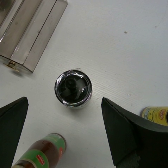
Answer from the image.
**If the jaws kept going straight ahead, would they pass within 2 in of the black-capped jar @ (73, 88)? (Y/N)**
Y

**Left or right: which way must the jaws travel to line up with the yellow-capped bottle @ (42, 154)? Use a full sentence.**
To reach the yellow-capped bottle @ (42, 154), the hand has to go left.

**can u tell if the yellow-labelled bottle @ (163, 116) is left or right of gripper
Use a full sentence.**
The yellow-labelled bottle @ (163, 116) lies to the gripper's right.

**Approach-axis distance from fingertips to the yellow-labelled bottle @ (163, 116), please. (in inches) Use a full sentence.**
The axial distance from the jaws to the yellow-labelled bottle @ (163, 116) is 0.7 in.

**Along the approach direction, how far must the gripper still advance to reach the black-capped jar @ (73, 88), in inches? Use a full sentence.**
Along the tool axis, the black-capped jar @ (73, 88) sits beyond the tool tip by 1.5 in.

